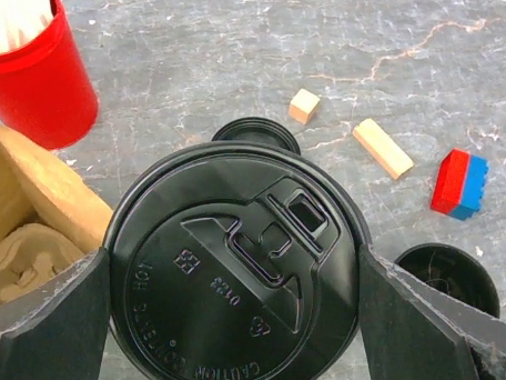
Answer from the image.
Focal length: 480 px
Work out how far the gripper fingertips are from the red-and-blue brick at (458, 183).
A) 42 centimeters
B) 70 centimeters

A

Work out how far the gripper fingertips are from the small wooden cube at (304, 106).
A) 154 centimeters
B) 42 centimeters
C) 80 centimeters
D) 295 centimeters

B

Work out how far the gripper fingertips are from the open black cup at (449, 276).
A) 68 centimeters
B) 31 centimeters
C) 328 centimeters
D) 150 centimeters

B

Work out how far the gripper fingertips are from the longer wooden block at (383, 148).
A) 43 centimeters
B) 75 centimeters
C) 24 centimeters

A

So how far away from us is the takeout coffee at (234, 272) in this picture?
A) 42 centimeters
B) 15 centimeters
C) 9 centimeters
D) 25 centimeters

B

